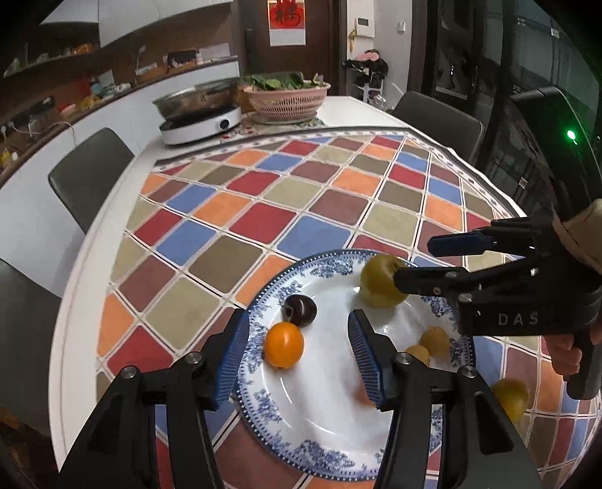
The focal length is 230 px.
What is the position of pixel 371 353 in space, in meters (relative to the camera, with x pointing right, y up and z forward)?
(0.029, -0.039, 0.083)

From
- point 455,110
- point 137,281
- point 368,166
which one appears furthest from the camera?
point 455,110

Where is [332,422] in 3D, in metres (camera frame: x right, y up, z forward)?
(0.026, -0.128, 0.143)

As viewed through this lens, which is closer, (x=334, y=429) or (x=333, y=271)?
(x=334, y=429)

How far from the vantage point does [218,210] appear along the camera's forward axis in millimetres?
318

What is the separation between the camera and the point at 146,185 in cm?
39.6

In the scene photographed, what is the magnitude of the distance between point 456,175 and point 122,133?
177.4 centimetres

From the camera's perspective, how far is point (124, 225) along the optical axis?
0.312 m

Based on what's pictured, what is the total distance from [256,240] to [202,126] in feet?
1.357

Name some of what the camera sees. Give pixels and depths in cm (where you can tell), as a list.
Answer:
- large green fruit (380, 282): 18.3 cm
- yellow fruit (510, 393)
- pan (202, 99): 43.4 cm
- blue-patterned plate (320, 459)
- dark plum (298, 308): 18.9 cm

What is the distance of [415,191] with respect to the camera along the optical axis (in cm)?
34.2

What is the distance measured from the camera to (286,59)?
155.0 centimetres

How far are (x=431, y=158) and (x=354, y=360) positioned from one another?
48.6 centimetres

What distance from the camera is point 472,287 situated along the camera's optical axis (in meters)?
0.095

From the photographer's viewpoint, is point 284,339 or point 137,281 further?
point 137,281

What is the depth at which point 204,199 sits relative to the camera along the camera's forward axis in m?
0.339

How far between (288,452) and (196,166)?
48.8 cm

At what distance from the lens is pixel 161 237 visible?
28.6 centimetres
